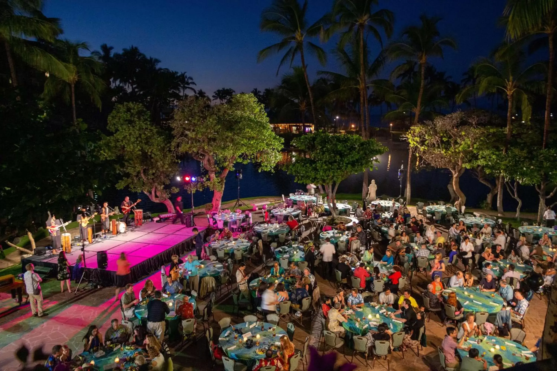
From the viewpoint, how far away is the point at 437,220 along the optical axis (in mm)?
18625

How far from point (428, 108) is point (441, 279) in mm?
32327

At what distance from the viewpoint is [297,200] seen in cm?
2119

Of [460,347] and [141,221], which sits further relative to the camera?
[141,221]

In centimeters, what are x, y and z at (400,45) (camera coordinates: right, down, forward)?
(806, -925, 2280)

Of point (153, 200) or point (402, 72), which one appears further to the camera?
point (402, 72)

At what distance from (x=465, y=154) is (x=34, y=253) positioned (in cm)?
2226

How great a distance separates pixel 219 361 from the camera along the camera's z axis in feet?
22.6

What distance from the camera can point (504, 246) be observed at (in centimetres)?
1295

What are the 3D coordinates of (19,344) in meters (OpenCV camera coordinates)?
(-6.29, 3.86, 8.38)

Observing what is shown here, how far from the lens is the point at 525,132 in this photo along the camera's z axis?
19438mm

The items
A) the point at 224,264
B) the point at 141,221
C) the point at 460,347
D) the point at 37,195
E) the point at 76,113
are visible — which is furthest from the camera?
the point at 76,113

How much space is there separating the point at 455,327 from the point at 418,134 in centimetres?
1769

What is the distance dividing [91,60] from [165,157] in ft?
27.3

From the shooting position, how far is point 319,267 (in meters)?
12.7

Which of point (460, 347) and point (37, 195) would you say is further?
point (460, 347)

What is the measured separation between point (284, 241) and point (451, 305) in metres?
7.28

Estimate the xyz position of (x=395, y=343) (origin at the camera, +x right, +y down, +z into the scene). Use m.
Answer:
(2.45, 3.32, 7.24)

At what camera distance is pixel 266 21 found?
2144 centimetres

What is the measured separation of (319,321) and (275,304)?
1.49 meters

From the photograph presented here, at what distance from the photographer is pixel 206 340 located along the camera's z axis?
827cm

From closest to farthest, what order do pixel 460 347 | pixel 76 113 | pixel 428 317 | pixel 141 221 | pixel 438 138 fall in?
pixel 460 347, pixel 428 317, pixel 141 221, pixel 438 138, pixel 76 113

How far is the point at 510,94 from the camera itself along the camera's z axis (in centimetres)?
1845
